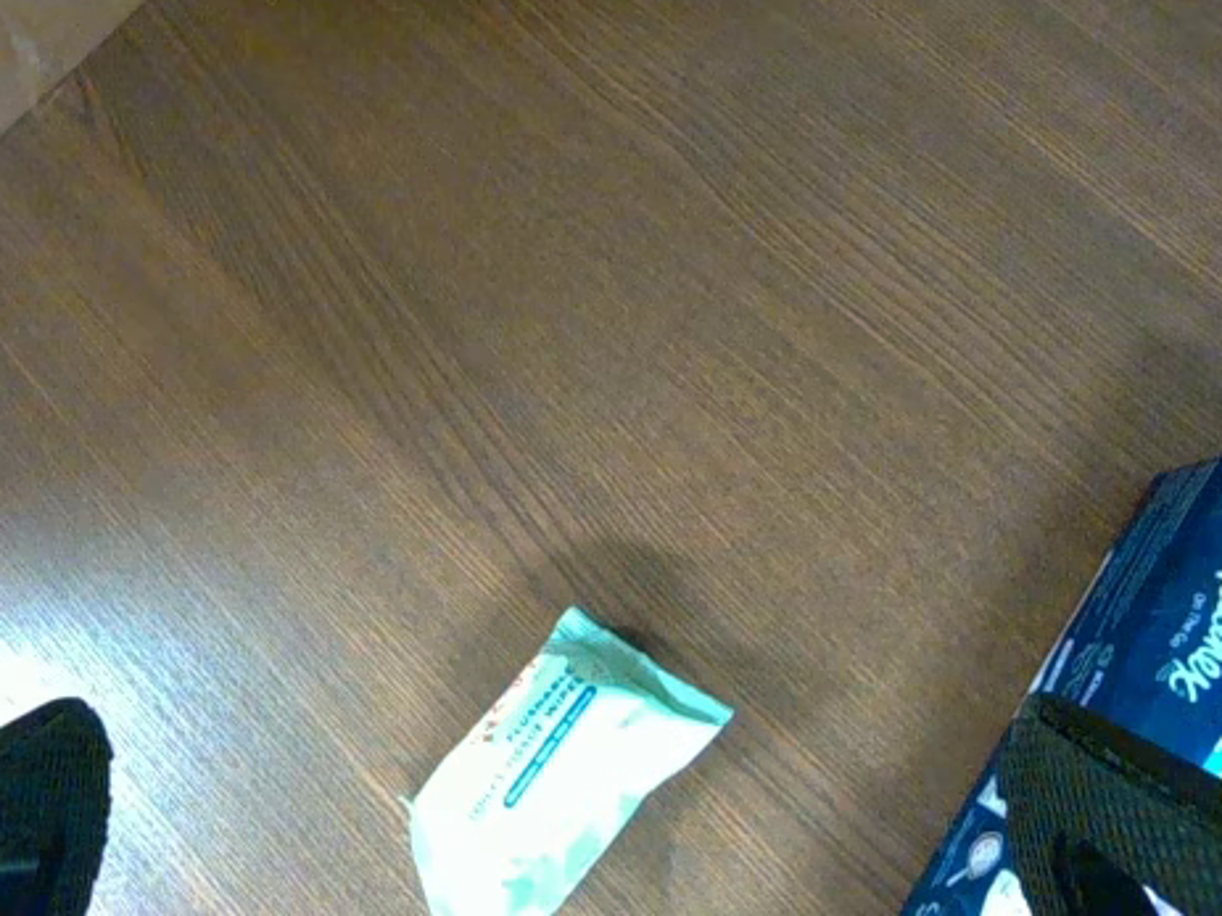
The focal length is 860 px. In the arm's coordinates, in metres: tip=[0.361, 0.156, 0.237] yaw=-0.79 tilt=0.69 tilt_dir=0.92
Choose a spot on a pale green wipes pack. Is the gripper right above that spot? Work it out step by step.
Pale green wipes pack: pixel (600, 721)
Spot straight below the gripper: (649, 675)
Gap right in the picture ≈ -0.016 m
Gap up in the picture ≈ -0.015 m
Picture right, in the arm's axes = (cos(yaw), sin(yaw)) = (cos(-0.79), sin(-0.79)) = (0.704, -0.710)
Picture up, in the arm's axes = (-sin(yaw), cos(yaw)) = (0.710, 0.704)
Move = gap right × picture right + gap up × picture up = -0.016 × (0.704, -0.710) + (-0.015) × (0.710, 0.704) = (-0.022, 0.001) m
Goal = tip + move = (0.361, 0.156) + (-0.022, 0.001) = (0.339, 0.157) m
Length of the move = √((-0.022)² + 0.001²) = 0.022 m
Lined up (within 0.02 m)? 0.022 ≥ 0.02, so no
